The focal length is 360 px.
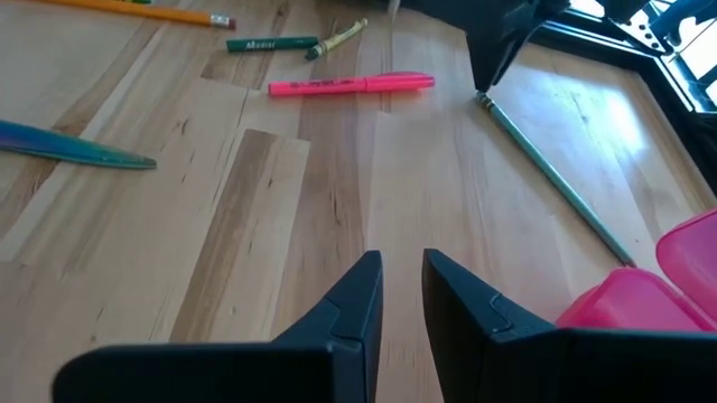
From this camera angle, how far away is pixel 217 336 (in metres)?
0.169

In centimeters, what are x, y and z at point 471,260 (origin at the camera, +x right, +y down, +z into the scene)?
(6.7, 3.5, 22.6)

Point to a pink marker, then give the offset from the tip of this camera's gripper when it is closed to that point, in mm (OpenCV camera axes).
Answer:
[348,84], offset (-22, -111, 174)

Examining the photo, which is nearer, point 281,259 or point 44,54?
point 281,259

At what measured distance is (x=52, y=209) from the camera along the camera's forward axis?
0.183 metres

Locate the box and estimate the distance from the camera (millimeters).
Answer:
[650,297], 193 millimeters

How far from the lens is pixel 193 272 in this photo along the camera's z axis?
0.182 m

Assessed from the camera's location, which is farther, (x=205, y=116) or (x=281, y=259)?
(x=205, y=116)

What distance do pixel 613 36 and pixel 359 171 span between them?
0.401 metres

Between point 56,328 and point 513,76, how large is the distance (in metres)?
0.390

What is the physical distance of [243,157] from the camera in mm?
229

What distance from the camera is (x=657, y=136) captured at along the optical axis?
1.184ft

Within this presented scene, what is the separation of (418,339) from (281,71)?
219mm

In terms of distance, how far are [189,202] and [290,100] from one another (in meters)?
0.109

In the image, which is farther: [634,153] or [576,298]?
[634,153]

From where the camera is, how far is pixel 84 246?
0.176 meters

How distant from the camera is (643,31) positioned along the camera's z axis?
0.443 m

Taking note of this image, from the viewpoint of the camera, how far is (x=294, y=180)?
228 millimetres

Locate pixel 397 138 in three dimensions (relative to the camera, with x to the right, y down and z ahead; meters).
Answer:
(0.025, -0.049, 0.271)
